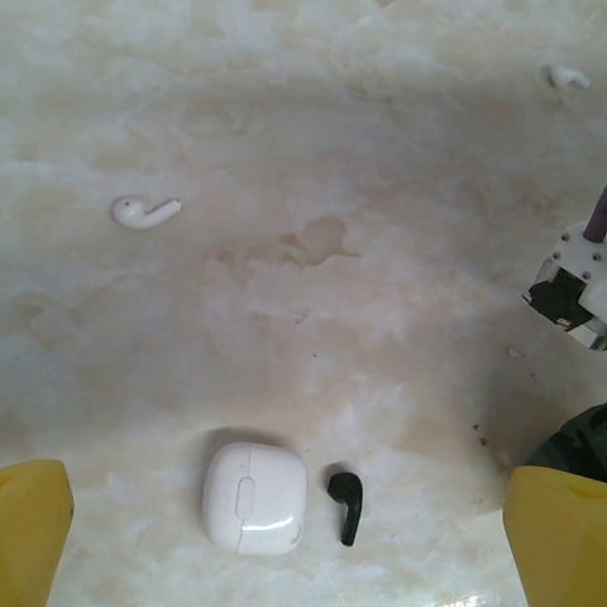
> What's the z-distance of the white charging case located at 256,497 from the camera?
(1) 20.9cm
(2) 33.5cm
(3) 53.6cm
1
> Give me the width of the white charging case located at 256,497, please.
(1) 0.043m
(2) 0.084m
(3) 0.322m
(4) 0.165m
1
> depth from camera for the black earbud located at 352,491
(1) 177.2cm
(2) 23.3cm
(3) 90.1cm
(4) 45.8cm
2
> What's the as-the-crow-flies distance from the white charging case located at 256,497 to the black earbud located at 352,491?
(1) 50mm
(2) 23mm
1
